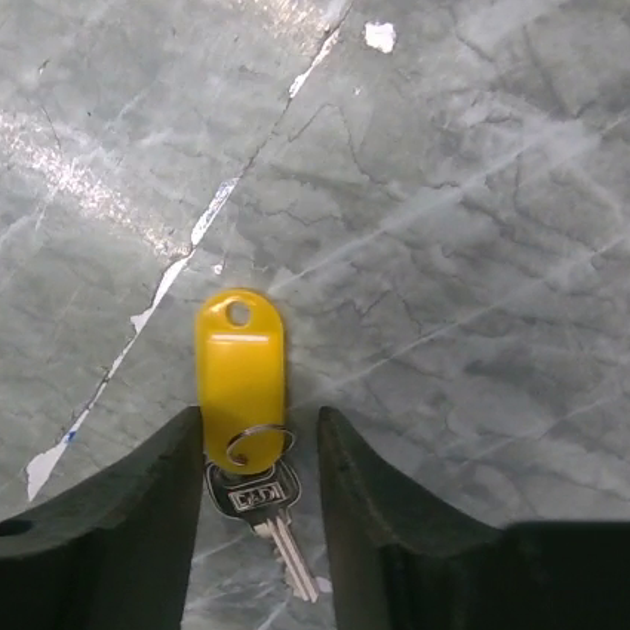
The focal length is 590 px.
Find: distance between gripper tips and the key @ 260,500. (Unit: cm) Roughly is fine. Answer: 2 centimetres in a straight line.
Compute the distance along the gripper's forward axis from the finger tips to the yellow tag @ 240,331. (Unit: cm) Roughly is fine. Answer: 1 centimetre in the pointing direction.
